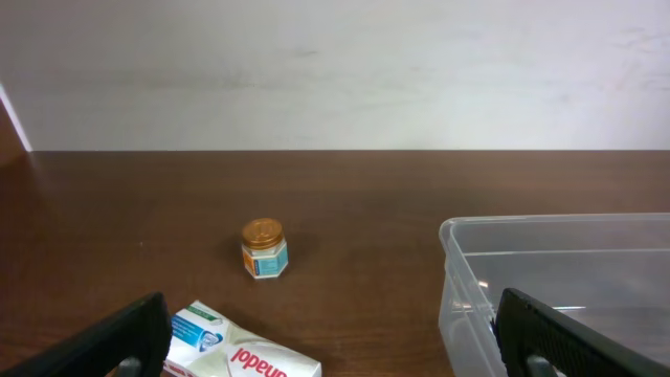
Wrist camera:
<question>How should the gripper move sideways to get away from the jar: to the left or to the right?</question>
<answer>Right.</answer>
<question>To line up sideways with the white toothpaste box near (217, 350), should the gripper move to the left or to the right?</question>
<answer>Left.</answer>
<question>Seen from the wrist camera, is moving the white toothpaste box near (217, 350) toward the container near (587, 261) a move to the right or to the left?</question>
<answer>Right.</answer>
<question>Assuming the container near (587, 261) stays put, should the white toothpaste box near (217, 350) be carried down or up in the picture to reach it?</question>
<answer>Up.</answer>
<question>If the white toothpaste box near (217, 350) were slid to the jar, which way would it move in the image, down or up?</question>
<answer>Up.</answer>
